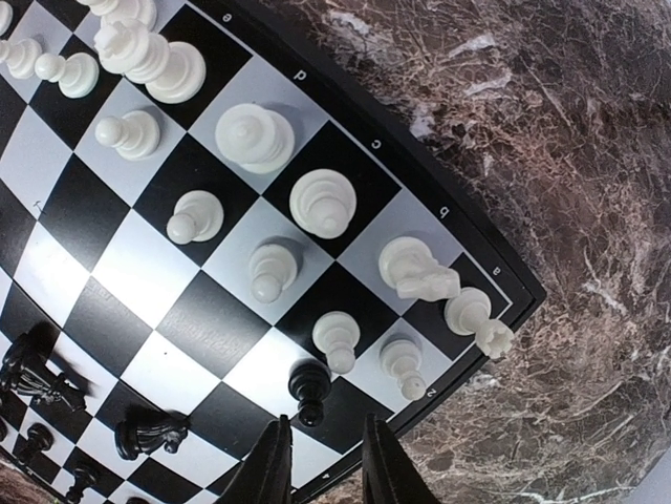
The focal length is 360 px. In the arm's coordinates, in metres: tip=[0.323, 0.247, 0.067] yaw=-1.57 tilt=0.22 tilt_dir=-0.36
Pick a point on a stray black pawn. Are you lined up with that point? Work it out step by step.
Stray black pawn: at (310, 386)
Going straight down, the gripper lands at: (320, 385)
Gap right in the image ≈ -0.004 m
Gap up in the image ≈ -0.001 m
Image right, in the arm's axes = (cos(yaw), sin(yaw)) = (cos(-1.57), sin(-1.57)) = (0.001, -1.000)
Image up, in the arm's axes = (-sin(yaw), cos(yaw)) = (1.000, 0.001)
Move = gap right * image right + gap up * image up = -0.004 * (0.001, -1.000) + (-0.001) * (1.000, 0.001) = (-0.001, 0.004) m
New position = tip + move = (0.323, 0.247) + (-0.001, 0.004) = (0.322, 0.251) m
Distance to move = sqrt((-0.001)^2 + 0.004^2) = 0.004 m
Lined up (within 0.02 m)? 0.004 < 0.02, so yes
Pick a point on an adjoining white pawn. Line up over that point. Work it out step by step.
Adjoining white pawn: at (338, 338)
Going straight down, the gripper lands at: (320, 385)
Gap right in the image ≈ 0.005 m
Gap up in the image ≈ 0.018 m
Image right, in the arm's axes = (cos(yaw), sin(yaw)) = (cos(-1.57), sin(-1.57)) = (0.001, -1.000)
Image up, in the arm's axes = (-sin(yaw), cos(yaw)) = (1.000, 0.001)
Move = gap right * image right + gap up * image up = 0.005 * (0.001, -1.000) + 0.018 * (1.000, 0.001) = (0.018, -0.005) m
New position = tip + move = (0.323, 0.247) + (0.018, -0.005) = (0.341, 0.242) m
Distance to move = sqrt(0.018^2 + (-0.005)^2) = 0.019 m
Already lined up (within 0.02 m)? 0.019 < 0.02, so yes
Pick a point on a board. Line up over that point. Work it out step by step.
Board: at (214, 326)
Going straight down, the gripper lands at: (320, 385)
Gap right in the image ≈ -0.037 m
Gap up in the image ≈ 0.020 m
Image right, in the arm's axes = (cos(yaw), sin(yaw)) = (cos(-1.57), sin(-1.57)) = (0.001, -1.000)
Image up, in the arm's axes = (-sin(yaw), cos(yaw)) = (1.000, 0.001)
Move = gap right * image right + gap up * image up = -0.037 * (0.001, -1.000) + 0.020 * (1.000, 0.001) = (0.020, 0.037) m
New position = tip + move = (0.323, 0.247) + (0.020, 0.037) = (0.343, 0.284) m
Distance to move = sqrt(0.020^2 + 0.037^2) = 0.042 m
Already lined up (within 0.02 m)? 0.042 >= 0.02, so no
